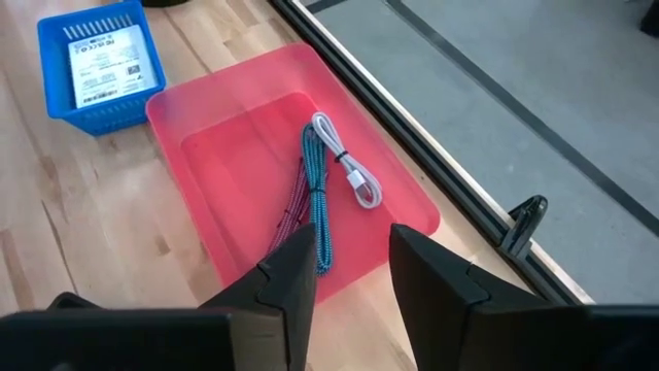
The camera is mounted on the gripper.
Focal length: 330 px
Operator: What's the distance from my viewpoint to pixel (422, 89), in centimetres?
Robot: Roughly 158.8 centimetres from the viewpoint.
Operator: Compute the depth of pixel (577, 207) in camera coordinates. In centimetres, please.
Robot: Approximately 133.1 centimetres.
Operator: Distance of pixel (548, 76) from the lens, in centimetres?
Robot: The depth is 165.7 centimetres.
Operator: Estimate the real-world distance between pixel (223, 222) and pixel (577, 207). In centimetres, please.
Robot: Roughly 148.2 centimetres in a straight line.
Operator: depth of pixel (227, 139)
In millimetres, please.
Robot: Maybe 390 millimetres.
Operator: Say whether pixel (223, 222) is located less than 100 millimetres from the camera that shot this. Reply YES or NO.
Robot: NO
